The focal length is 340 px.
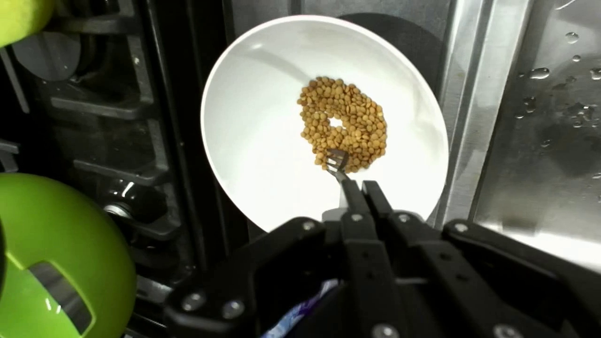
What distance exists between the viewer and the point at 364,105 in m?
0.26

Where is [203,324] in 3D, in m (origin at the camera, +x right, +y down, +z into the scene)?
(-0.023, 0.036, 0.080)

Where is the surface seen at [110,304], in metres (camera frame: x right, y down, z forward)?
(-0.143, 0.102, 0.258)

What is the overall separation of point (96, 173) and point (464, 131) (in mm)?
300

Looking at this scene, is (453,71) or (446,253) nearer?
(446,253)

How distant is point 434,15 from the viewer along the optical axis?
0.24 metres

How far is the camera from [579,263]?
0.41 meters

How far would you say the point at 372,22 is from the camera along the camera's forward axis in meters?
0.25

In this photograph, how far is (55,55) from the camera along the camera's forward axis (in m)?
0.29

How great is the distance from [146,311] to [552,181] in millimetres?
464

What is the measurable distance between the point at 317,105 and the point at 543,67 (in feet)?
0.77

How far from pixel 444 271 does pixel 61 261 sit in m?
0.25

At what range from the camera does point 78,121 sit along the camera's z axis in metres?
0.38

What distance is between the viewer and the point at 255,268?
96 mm

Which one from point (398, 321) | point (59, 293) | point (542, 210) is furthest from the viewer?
point (542, 210)

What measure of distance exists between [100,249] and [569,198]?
46.6 cm

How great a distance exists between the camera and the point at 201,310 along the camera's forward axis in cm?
8.1

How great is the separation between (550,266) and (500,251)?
0.042ft

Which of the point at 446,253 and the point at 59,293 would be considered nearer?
the point at 446,253

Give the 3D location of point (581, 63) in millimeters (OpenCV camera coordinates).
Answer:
(261, -98, 321)

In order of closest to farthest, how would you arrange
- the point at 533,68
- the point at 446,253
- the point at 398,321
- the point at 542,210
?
1. the point at 398,321
2. the point at 446,253
3. the point at 533,68
4. the point at 542,210

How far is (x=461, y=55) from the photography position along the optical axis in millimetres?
238

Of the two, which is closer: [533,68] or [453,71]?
[453,71]
